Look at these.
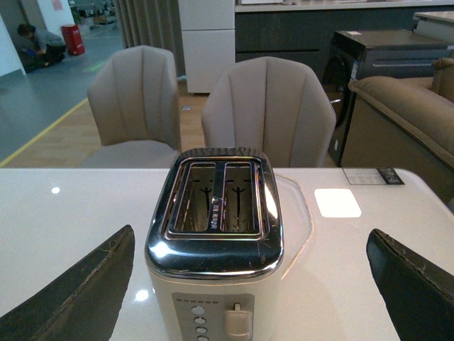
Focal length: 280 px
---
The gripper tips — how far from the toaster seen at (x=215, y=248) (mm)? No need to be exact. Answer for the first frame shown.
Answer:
roughly 196 millimetres
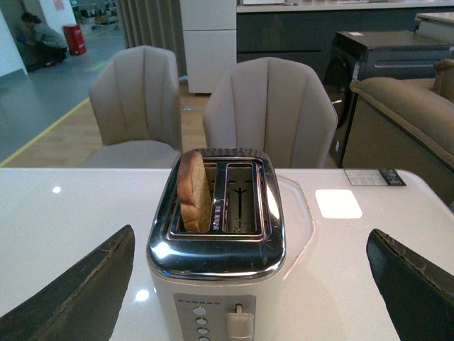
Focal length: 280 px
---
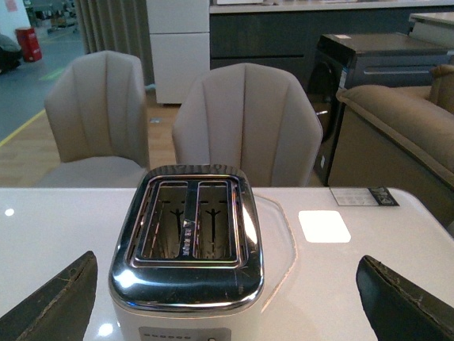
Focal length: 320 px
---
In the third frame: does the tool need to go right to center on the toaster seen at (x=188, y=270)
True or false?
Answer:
false
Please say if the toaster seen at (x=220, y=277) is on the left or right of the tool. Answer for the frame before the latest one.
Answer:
left
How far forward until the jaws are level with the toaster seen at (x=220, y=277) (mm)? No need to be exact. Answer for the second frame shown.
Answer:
roughly 105 millimetres
